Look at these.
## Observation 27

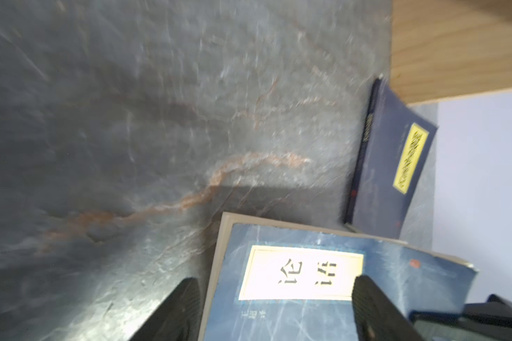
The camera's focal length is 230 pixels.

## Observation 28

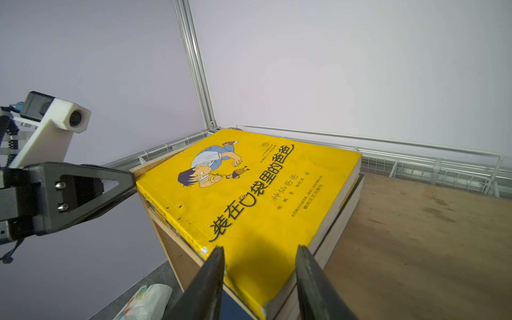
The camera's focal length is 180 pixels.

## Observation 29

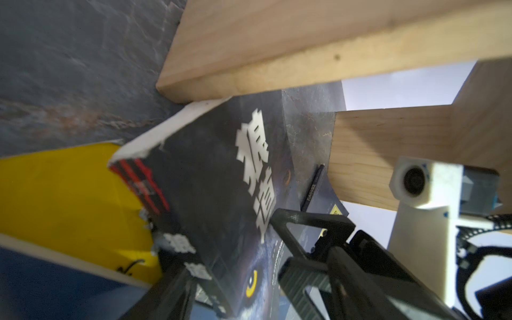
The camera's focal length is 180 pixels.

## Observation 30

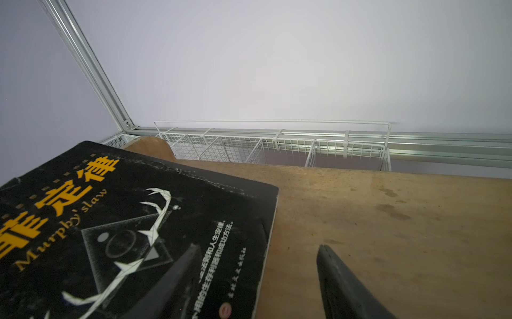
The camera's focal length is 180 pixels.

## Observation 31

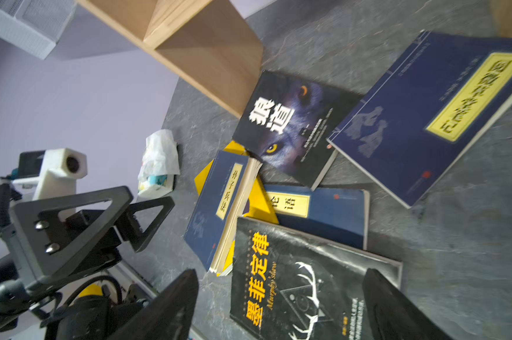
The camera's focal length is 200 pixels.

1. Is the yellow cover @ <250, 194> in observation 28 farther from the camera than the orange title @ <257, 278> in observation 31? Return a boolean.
false
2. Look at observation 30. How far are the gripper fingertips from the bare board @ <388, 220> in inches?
4.4 inches
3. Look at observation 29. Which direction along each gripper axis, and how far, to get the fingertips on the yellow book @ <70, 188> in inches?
left 2.6 inches; up 1.9 inches; back 0.3 inches
